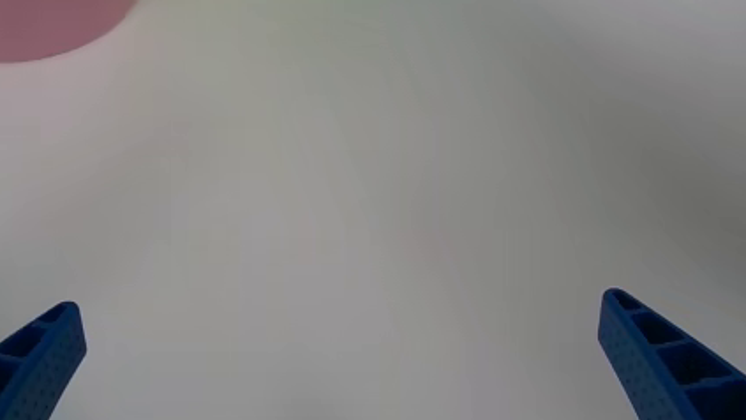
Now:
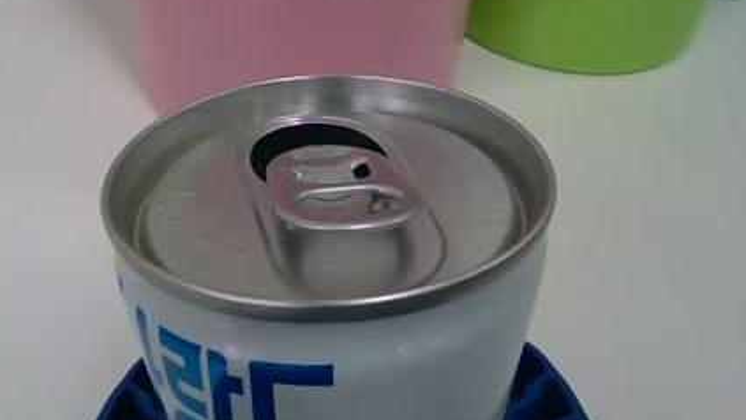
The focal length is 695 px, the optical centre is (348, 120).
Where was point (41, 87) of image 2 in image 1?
out of view
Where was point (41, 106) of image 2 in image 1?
out of view
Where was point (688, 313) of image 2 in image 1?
[256, 150]
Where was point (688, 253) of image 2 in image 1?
[272, 112]
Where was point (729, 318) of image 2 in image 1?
[281, 153]
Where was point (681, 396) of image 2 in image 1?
[231, 199]
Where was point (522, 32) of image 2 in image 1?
out of view
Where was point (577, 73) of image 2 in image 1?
out of view
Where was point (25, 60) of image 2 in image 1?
out of view
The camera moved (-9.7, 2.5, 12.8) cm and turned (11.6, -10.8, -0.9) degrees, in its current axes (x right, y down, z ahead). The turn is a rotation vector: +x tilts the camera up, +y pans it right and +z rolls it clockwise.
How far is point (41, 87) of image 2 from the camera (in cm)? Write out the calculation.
Match in image 1: out of view, so can't triangulate
Depth by eye ≈ 33.6 cm
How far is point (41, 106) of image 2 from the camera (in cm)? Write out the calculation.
Match in image 1: out of view, so can't triangulate
Depth by eye ≈ 32.4 cm
